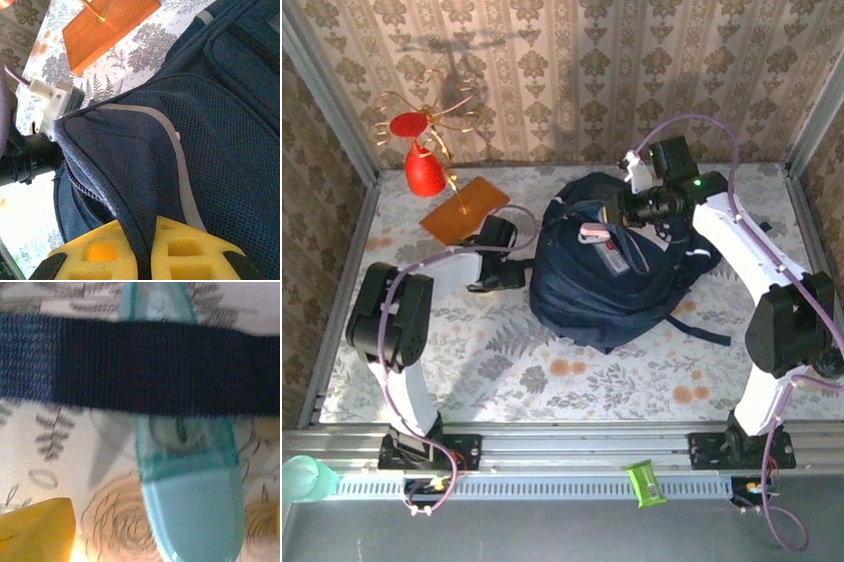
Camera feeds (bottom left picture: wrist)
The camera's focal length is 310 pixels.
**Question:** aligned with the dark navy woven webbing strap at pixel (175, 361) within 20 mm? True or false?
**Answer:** false

